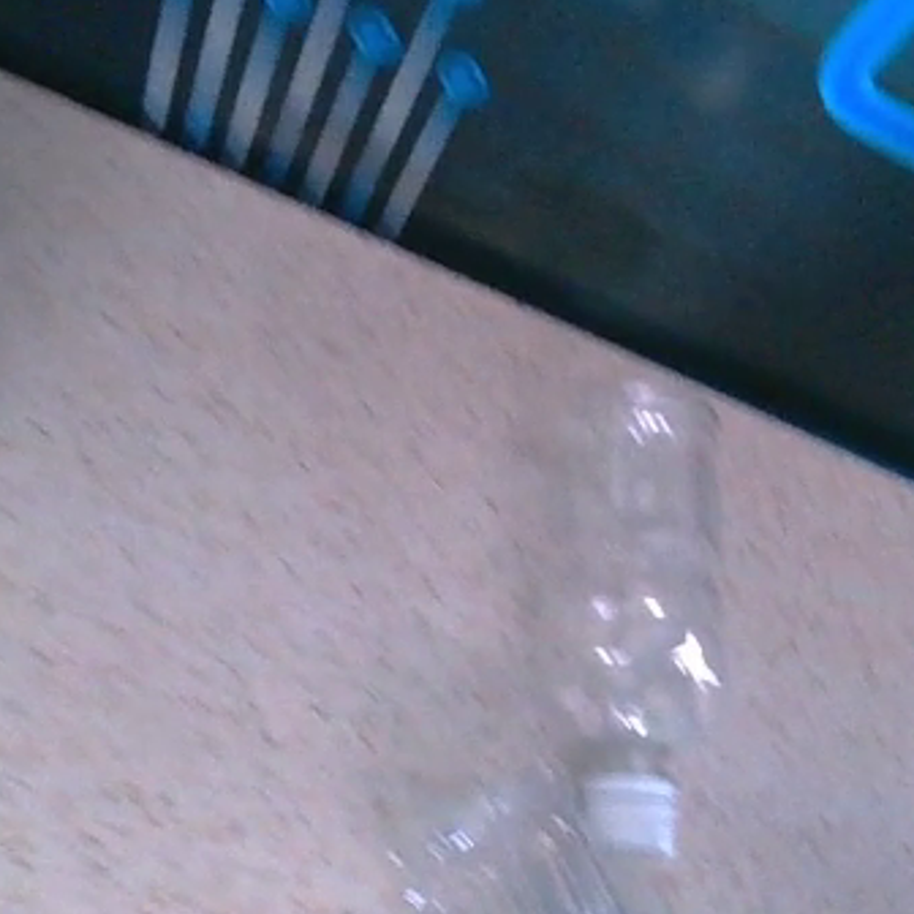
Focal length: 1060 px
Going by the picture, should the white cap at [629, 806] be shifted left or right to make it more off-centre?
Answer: right
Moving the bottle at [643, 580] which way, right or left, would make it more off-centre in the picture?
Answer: right
